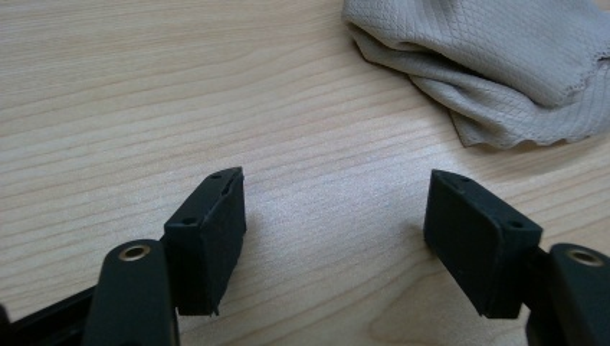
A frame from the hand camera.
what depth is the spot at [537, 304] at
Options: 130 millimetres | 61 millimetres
61 millimetres
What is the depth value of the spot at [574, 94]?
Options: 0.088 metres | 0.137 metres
0.137 metres
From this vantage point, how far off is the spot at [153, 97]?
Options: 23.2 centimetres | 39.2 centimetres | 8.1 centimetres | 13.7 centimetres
13.7 centimetres
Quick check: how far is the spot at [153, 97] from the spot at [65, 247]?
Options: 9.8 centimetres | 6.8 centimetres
6.8 centimetres
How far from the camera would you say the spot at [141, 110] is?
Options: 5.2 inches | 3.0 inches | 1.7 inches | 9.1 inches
5.2 inches
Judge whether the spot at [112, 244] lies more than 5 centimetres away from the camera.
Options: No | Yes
Yes
